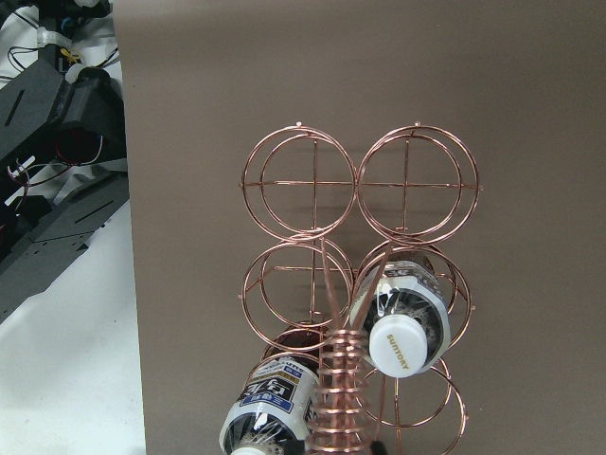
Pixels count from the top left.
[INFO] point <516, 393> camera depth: 487 millimeters
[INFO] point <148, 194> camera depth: 509 millimeters
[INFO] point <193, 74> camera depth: 490 millimeters
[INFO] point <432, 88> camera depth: 464 millimeters
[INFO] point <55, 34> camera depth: 571 millimeters
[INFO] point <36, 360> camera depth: 655 millimeters
